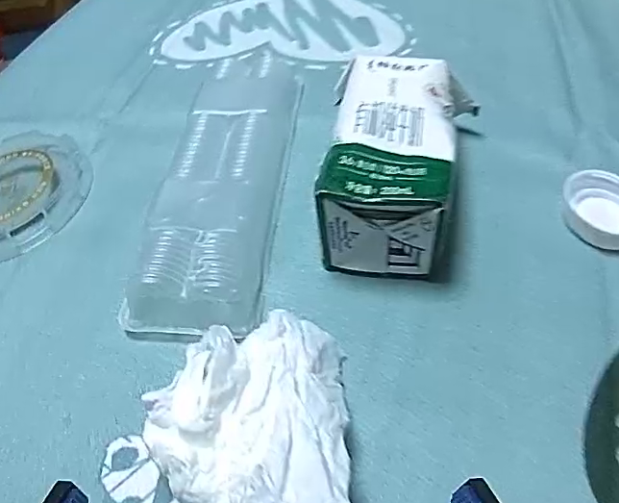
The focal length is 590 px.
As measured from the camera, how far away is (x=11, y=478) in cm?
17.7

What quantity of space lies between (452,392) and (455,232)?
0.074m

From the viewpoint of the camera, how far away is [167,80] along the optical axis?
13.18 inches

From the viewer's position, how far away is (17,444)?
7.30 inches

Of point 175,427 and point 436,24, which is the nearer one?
point 175,427

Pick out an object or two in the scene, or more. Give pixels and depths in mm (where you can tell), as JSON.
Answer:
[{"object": "large crumpled white tissue", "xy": [259, 440], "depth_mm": 155}, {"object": "green-and-white milk carton", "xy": [389, 171], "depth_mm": 210}, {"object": "teal tablecloth", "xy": [461, 354], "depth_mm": 201}, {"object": "round clear lid", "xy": [14, 195]}, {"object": "clear plastic tray", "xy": [216, 210]}, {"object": "white bottle cap", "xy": [606, 208], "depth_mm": 236}]

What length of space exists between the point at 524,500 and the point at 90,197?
0.226m

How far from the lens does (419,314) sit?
0.701 ft

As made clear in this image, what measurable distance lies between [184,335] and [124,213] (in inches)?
3.04

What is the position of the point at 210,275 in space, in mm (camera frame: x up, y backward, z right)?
(-8, -208, -35)

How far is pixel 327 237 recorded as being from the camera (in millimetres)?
217

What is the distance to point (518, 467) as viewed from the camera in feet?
0.564

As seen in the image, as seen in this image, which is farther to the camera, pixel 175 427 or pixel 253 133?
pixel 253 133

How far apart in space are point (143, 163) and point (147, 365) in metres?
0.117

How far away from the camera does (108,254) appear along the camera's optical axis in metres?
0.243

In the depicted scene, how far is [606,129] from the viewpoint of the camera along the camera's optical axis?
0.939ft

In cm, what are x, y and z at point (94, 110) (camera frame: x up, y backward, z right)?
(8.5, -32.2, -12.2)

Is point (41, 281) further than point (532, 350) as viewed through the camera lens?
Yes
